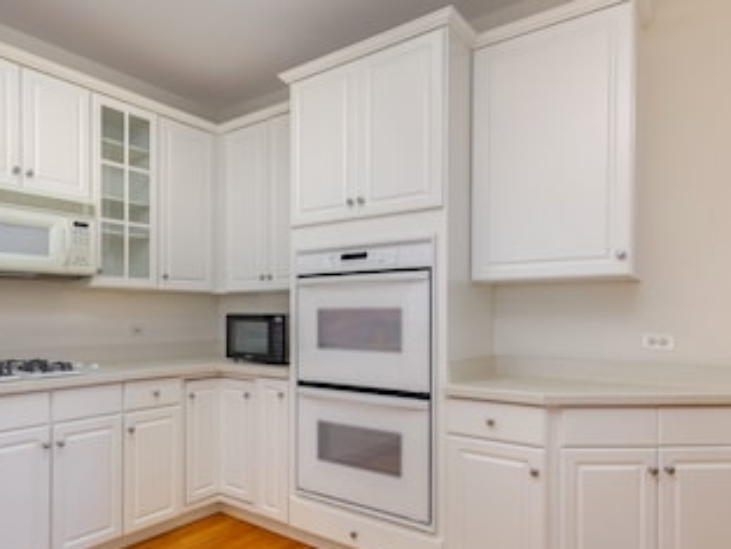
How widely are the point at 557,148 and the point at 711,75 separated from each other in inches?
25.1

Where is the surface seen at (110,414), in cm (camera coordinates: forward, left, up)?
(243, 122, -67)

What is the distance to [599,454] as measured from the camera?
2.27 m

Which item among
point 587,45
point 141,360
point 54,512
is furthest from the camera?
point 141,360

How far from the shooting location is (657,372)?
2.61 meters

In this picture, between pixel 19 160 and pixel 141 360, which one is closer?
pixel 19 160

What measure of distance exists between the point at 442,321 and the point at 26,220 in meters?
1.92

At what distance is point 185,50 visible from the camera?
3180mm

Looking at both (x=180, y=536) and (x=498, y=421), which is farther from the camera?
(x=180, y=536)

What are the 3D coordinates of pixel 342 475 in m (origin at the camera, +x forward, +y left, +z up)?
(2.63, 0.14, -0.97)

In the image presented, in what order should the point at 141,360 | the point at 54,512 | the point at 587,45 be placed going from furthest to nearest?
the point at 141,360
the point at 587,45
the point at 54,512

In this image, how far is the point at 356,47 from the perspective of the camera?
8.97 feet

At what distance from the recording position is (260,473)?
2889mm

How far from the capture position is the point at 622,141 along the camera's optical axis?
2482mm

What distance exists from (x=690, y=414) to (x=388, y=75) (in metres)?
1.82

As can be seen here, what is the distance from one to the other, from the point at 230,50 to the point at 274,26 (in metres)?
0.36

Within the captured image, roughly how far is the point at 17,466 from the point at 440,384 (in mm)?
1808

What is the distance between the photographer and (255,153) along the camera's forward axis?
348 cm

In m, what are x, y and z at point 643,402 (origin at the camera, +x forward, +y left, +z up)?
(2.31, -0.98, -0.50)

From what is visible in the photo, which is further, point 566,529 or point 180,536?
point 180,536

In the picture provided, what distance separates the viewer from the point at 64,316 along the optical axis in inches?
113

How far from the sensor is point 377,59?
2708mm

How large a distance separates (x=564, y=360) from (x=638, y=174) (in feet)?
2.80
